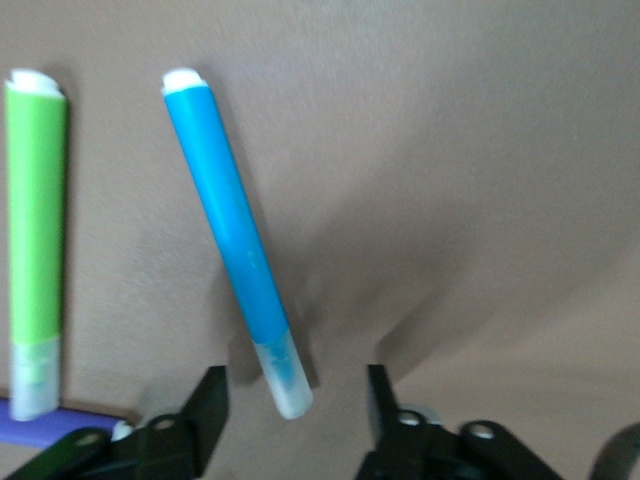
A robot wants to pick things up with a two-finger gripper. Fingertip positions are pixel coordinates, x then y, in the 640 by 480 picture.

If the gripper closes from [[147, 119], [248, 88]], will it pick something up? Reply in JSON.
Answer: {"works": false, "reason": "off_balance"}

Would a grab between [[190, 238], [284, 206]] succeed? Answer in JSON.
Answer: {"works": true}

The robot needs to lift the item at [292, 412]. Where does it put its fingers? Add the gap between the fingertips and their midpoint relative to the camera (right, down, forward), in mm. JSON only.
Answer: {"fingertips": [[203, 270], [296, 245]], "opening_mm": 37, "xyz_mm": [-28, 6, 146]}

